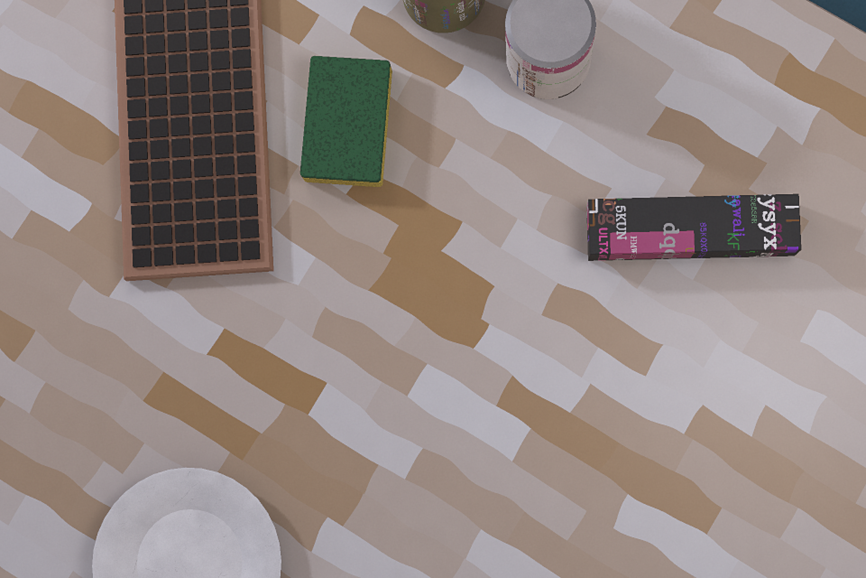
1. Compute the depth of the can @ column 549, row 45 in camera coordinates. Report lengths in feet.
4.2ft
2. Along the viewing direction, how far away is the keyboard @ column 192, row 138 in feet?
4.6ft
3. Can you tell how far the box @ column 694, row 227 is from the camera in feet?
4.4ft
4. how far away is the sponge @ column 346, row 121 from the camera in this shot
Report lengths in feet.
4.5ft
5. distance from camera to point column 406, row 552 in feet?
4.4ft
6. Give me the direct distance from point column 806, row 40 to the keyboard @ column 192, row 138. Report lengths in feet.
1.8ft
